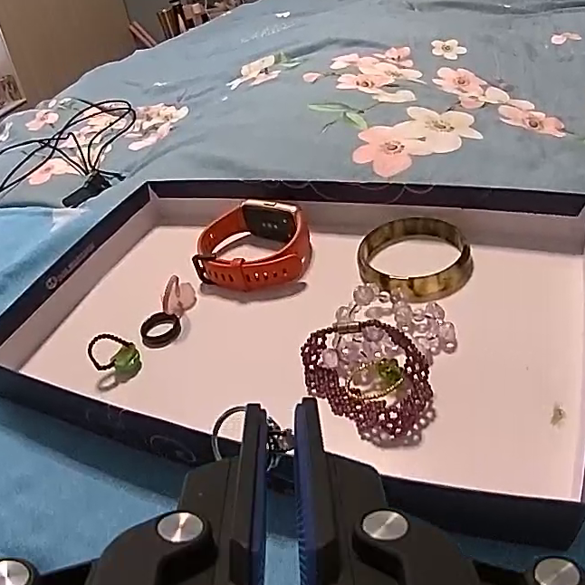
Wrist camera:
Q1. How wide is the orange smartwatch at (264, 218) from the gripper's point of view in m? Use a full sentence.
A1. From the image, the width of the orange smartwatch at (264, 218) is estimated at 0.070 metres.

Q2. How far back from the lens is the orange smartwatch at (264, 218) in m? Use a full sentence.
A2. In this image, the depth of the orange smartwatch at (264, 218) is roughly 0.338 metres.

